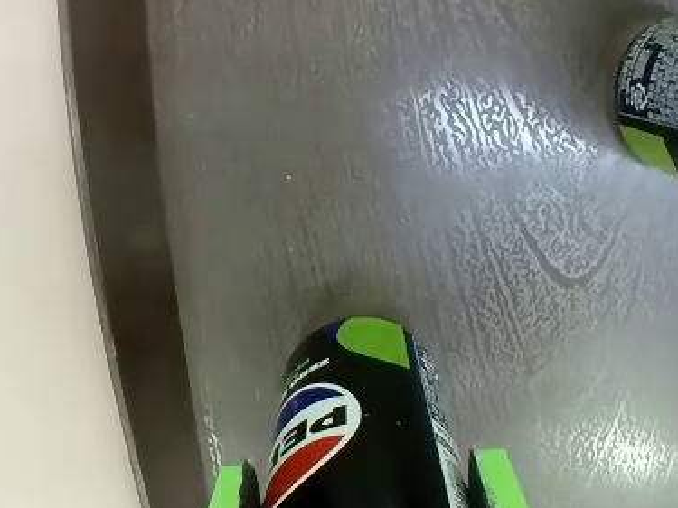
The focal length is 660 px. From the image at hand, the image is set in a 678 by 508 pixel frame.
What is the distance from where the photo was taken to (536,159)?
0.20 metres

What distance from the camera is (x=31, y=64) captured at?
19.4 cm

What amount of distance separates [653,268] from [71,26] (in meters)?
0.20

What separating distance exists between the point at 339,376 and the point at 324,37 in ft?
0.34

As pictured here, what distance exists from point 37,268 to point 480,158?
0.16m

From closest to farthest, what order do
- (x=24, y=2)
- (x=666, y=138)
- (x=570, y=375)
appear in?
1. (x=666, y=138)
2. (x=24, y=2)
3. (x=570, y=375)

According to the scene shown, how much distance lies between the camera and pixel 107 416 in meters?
0.24

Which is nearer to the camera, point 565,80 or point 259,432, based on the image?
point 565,80

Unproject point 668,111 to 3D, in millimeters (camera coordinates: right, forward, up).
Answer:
(87, 158, 39)

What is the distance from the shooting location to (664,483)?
247 mm

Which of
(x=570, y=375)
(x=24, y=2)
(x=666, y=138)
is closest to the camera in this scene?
(x=666, y=138)

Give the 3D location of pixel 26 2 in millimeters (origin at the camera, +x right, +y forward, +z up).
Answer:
(-102, 188, 84)

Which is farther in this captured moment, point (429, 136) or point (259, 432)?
point (259, 432)

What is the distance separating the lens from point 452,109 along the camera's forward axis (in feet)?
0.65

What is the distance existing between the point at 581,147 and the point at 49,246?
0.18m

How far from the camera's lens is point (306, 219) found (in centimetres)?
20.9

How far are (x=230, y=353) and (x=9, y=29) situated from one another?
13.5 cm

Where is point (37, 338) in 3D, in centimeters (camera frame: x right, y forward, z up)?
(-11.3, 22.6, -3.1)

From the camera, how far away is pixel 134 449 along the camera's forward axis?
0.21 m

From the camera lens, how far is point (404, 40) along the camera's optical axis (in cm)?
19.2

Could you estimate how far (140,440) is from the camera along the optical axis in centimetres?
21.0

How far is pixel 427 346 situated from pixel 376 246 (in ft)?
0.13
